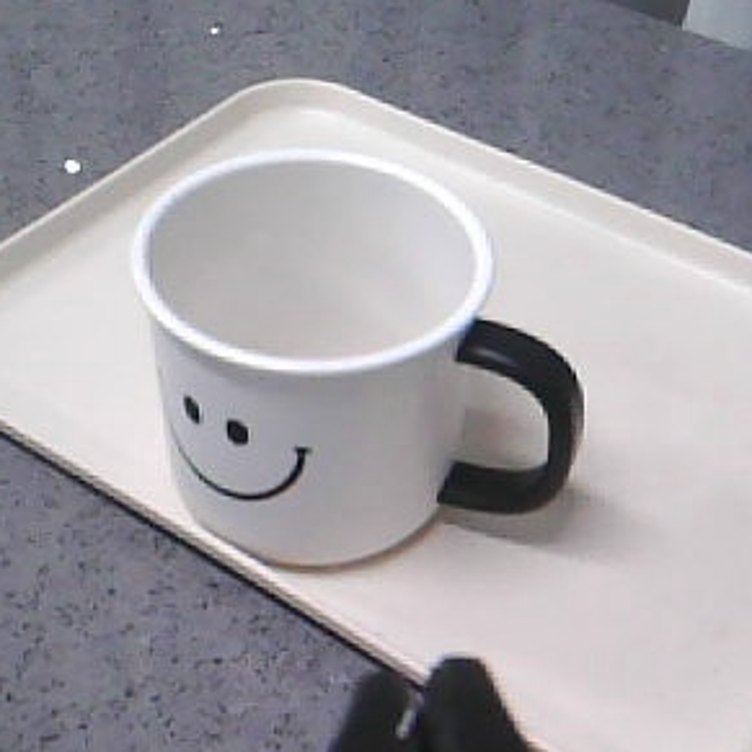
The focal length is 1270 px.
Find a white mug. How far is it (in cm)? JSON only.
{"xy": [311, 282], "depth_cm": 38.7}
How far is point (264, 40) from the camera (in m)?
0.58
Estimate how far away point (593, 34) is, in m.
0.60
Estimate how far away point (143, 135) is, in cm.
52.4
